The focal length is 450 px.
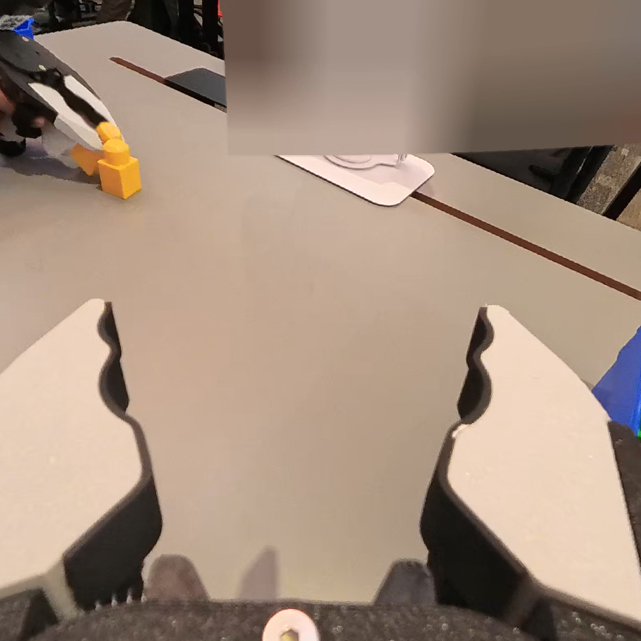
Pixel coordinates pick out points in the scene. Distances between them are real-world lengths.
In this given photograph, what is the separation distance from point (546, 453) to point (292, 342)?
342mm

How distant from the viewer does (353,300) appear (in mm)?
470

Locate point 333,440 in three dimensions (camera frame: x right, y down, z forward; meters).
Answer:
(0.009, 0.094, 0.353)

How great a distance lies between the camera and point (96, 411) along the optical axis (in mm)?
81

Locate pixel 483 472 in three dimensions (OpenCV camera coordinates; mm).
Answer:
(26, 25, 75)

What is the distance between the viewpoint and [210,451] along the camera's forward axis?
327 millimetres

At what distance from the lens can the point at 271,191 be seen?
1.926 feet

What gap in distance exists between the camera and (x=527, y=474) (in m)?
0.075

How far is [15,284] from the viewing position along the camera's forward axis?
1.315ft

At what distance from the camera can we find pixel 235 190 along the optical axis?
1.880ft

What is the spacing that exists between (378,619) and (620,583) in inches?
1.33

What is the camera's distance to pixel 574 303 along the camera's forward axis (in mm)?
534

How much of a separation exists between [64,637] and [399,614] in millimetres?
37

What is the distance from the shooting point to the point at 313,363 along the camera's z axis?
40.4 centimetres

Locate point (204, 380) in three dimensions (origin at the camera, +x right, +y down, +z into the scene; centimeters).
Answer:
(-9.8, 5.0, 37.0)
